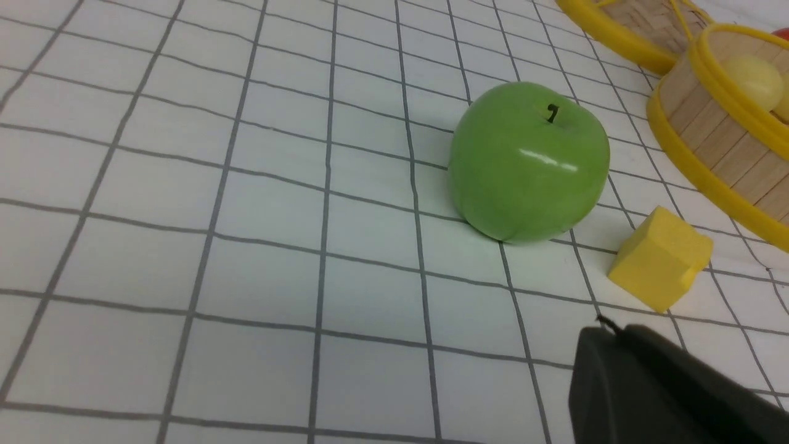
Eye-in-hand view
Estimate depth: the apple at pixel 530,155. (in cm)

24.8 cm.

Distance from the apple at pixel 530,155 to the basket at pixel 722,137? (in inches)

8.6 in.

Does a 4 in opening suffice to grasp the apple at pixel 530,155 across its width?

Yes.

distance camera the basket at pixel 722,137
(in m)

0.388 m.

